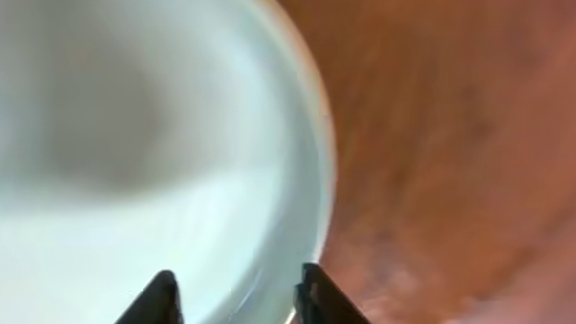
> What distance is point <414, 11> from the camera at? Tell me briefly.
Its depth is about 0.194 metres.
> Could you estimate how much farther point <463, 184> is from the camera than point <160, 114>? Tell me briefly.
by 0.031 metres
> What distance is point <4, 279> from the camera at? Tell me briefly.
I'd say 0.159 metres.
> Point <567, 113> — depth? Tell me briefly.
About 0.204 metres from the camera.
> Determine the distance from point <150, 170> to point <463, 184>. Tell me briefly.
Straight line: 0.129 metres.
